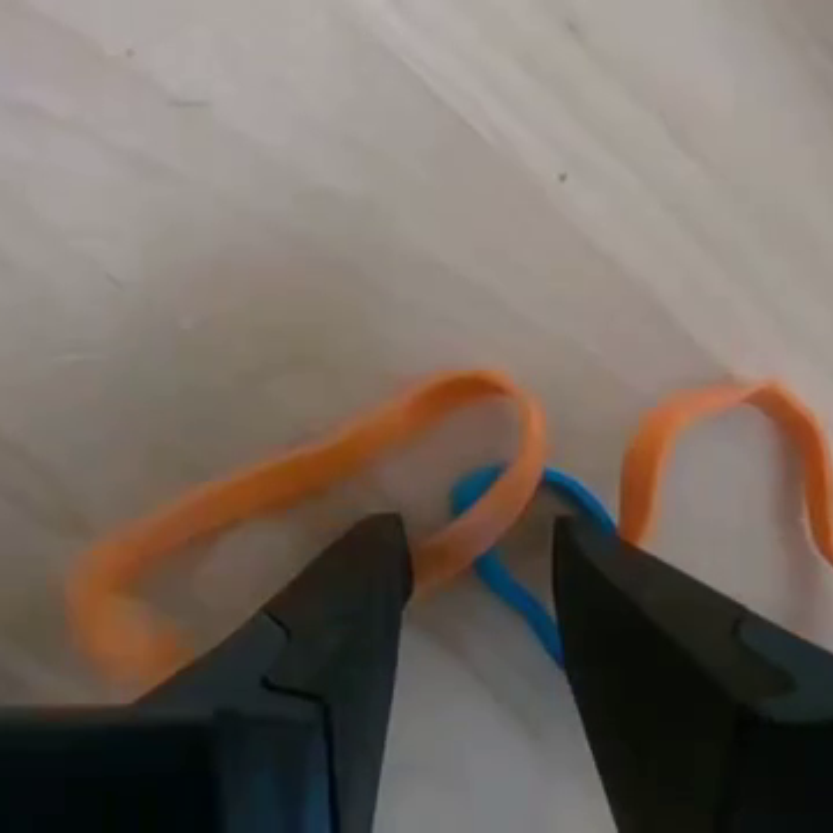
Q: Up or down from the gripper's aim in the wrist cam: how far to the orange strip at (704, 403)?
[A] 2 cm up
[B] 2 cm down
A: A
Q: Side of the orange strip at (704, 403) with respect to the end effector: left or right?
[A] left
[B] right
A: B
